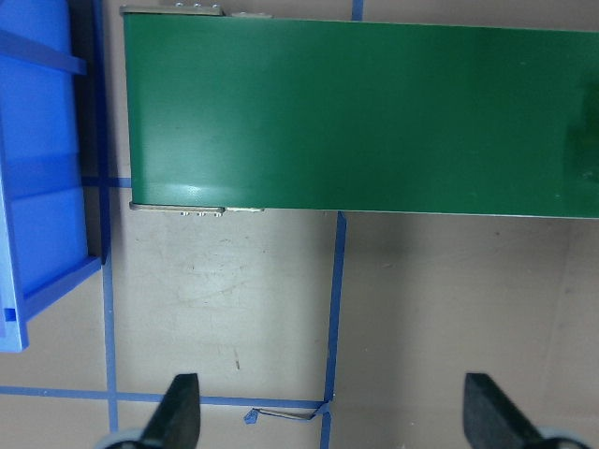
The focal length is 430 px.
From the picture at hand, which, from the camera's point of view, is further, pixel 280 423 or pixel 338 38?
pixel 280 423

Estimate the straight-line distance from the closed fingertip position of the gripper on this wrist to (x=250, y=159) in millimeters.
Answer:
236

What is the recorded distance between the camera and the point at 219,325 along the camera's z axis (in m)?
0.465

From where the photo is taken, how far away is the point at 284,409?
1.593 feet

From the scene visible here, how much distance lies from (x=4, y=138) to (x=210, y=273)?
0.713 feet

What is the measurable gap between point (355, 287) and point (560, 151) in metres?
0.226

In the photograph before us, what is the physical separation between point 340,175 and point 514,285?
0.239 meters

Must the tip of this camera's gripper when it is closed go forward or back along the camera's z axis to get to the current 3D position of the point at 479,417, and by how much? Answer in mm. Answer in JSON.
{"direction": "back", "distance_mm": 28}

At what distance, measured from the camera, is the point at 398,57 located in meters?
0.345

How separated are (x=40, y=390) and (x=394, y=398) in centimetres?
39.3

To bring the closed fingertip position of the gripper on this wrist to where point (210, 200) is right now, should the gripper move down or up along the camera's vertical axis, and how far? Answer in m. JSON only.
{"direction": "up", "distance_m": 0.079}

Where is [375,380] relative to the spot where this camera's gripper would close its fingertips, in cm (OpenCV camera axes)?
(6.9, 11.3, 31.9)

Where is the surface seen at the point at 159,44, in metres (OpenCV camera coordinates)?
(-0.112, -0.143, 0.341)

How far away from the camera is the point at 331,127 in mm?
356

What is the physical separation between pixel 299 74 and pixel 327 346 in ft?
0.927

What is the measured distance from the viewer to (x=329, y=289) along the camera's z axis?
18.01 inches

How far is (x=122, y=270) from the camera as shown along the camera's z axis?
0.452m

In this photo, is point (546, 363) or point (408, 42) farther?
point (546, 363)

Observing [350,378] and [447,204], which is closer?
[447,204]

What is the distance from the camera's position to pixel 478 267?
17.85 inches

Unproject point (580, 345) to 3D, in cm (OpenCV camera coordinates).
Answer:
(30.5, 13.1, 47.3)

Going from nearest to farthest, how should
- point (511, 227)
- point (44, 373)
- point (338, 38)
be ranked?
point (338, 38)
point (511, 227)
point (44, 373)

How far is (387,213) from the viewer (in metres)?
0.441

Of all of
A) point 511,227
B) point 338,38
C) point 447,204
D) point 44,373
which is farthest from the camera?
point 44,373

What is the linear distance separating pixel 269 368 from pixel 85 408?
8.33 inches

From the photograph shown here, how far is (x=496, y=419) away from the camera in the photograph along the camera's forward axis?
12.0 centimetres

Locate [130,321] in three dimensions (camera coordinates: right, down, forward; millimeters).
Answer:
(-183, 102, 464)
